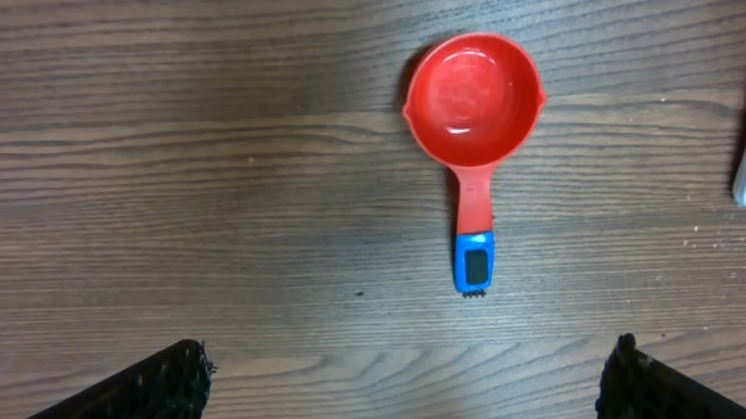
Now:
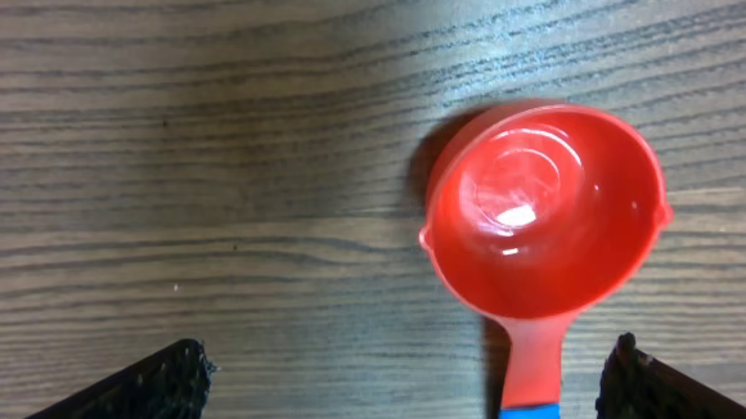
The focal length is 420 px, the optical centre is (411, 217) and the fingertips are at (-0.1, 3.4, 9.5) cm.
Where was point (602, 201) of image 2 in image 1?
[513, 95]
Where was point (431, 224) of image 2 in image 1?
[409, 105]
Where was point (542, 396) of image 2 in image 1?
[481, 226]
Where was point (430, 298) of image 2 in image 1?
[413, 167]
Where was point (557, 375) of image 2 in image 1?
[489, 211]
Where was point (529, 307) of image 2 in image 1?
[471, 161]
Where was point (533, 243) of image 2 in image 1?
[476, 126]
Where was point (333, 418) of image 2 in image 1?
[349, 253]
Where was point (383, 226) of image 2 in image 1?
[383, 117]
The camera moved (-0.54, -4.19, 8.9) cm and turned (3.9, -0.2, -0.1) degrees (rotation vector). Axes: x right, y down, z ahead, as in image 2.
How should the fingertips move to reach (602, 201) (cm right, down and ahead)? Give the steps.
In image 1: (513, 95)
Lens distortion: small
With the camera's turn undone = (513, 95) rotated by (-3.9, 0.2, 0.1) degrees = (513, 126)
Shift in x = 513 − 602 = -89 px
Pixels from centre = 513 − 411 = 102 px
Depth = (focal length × move right − pixels from centre × move ahead) / shift = (420 × (-0.54) − 102 × 8.9) / (-89) = (-226.8 − 907.8) / (-89) = -1134.6 / (-89) = 12.7 cm
Right of the camera = (x − centre x) × depth / focal length = (602 − 411) × 12.7 / 420 = 5.8 cm
Down from the camera = (y − centre y) × depth / focal length = (201 − 217) × 12.7 / 420 = -0.5 cm
From the fingertips = (right, down, depth) − fingertips = (5.8, -0.5, 12.7) − (-0.1, 3.4, 9.5) = (5.9, -3.9, 3.2) cm
Would closing now pinch that exact spot? no
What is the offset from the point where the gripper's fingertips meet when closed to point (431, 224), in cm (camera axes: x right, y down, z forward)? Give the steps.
In image 1: (409, 105)
Lens distortion: small
With the camera's turn undone = (409, 105) rotated by (-3.9, 0.2, 0.1) degrees = (411, 135)
Shift in y = 135 − 224 = -89 px
Pixels from centre = 135 − 217 = -82 px
Depth = (focal length × move down − pixels from centre × move ahead) / shift = (420 × (-4.19) − (-82) × 8.9) / (-89) = (-1759.8 − (-729.8)) / (-89) = -1030 / (-89) = 11.6 cm
Right of the camera = (x − centre x) × depth / focal length = (431 − 411) × 11.6 / 420 = 0.6 cm
Down from the camera = (y − centre y) × depth / focal length = (224 − 217) × 11.6 / 420 = 0.2 cm
From the fingertips = (right, down, depth) − fingertips = (0.6, 0.2, 11.6) − (-0.1, 3.4, 9.5) = (0.7, -3.2, 2.1) cm
Would closing now pinch that exact spot? no
